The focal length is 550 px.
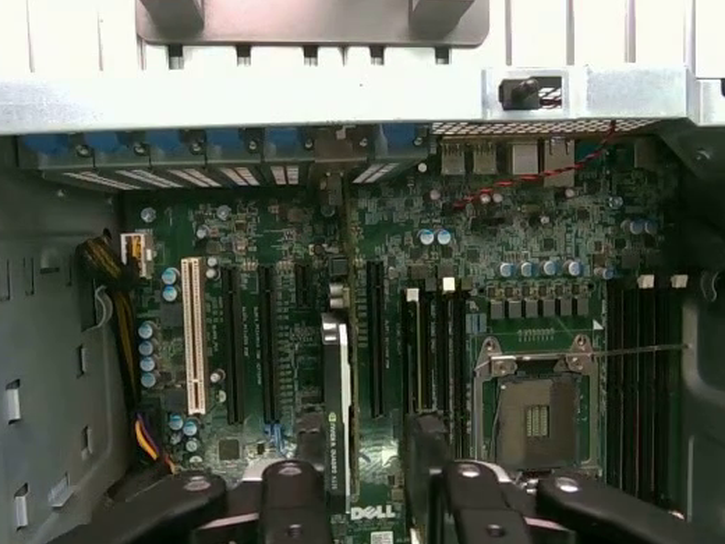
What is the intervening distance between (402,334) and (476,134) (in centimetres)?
11.7

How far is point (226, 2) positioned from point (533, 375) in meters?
0.280

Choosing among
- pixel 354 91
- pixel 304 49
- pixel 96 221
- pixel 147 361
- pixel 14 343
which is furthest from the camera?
pixel 304 49

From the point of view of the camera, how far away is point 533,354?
1.071 ft

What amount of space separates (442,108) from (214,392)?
0.215 metres

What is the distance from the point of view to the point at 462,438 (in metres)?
0.324

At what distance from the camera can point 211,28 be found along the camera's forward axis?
0.308 m

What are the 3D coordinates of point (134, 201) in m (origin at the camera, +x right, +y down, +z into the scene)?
(-0.126, -0.039, 0.297)

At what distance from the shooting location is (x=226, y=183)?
27.6 centimetres

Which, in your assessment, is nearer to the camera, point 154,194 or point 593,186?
point 154,194

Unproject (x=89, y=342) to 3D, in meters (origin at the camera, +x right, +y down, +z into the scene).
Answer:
(-0.129, 0.033, 0.254)

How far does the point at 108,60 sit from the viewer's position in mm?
306

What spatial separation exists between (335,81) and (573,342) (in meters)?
0.237

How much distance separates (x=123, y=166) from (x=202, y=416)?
0.166m

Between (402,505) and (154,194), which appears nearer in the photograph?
(154,194)

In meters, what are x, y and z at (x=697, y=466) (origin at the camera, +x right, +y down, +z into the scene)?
(0.198, 0.115, 0.333)

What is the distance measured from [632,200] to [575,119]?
0.185 meters

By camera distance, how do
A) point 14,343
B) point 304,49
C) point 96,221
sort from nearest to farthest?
point 14,343 < point 96,221 < point 304,49

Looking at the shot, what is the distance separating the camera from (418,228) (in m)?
0.316

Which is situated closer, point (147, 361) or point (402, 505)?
point (147, 361)

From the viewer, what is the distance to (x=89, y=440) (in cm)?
25.0

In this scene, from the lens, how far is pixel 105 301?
0.845 feet

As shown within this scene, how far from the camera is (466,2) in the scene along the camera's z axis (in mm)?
290
